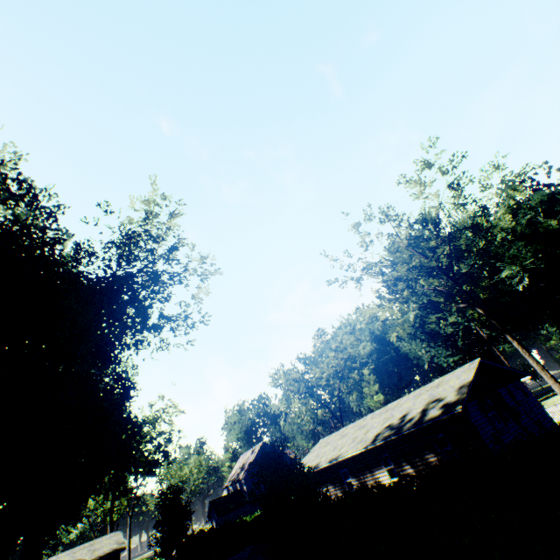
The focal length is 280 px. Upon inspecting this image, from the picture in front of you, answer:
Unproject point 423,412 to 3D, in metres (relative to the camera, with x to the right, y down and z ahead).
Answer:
(9.62, 8.91, 18.83)

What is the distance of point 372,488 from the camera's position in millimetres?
11891

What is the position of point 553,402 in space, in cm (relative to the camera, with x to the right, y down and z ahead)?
(4083, 1823, 4181)

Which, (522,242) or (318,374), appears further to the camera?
(522,242)

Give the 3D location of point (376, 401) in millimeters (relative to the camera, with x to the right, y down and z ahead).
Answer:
(23158, 29025, 67062)

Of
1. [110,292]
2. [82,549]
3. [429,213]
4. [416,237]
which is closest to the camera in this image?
[110,292]

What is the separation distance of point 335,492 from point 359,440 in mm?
5917

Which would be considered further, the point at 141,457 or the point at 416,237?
the point at 141,457

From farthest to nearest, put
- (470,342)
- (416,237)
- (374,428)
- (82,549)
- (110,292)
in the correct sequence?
(470,342)
(82,549)
(416,237)
(374,428)
(110,292)

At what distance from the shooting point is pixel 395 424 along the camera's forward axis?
67.3ft

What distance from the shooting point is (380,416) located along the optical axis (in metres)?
24.9

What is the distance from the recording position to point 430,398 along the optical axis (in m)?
20.1

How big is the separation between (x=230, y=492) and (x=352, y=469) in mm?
40138

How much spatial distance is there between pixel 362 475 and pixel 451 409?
35.2 feet

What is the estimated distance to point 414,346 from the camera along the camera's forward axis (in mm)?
65938

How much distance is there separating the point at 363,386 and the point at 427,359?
64.3 feet

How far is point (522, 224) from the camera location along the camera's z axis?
52844 millimetres

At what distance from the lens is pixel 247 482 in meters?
48.0

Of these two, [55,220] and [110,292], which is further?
[55,220]

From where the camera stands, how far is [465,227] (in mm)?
28266

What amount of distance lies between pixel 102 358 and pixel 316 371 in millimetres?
32148

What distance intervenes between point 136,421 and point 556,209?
7447 cm

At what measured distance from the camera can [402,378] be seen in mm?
77062
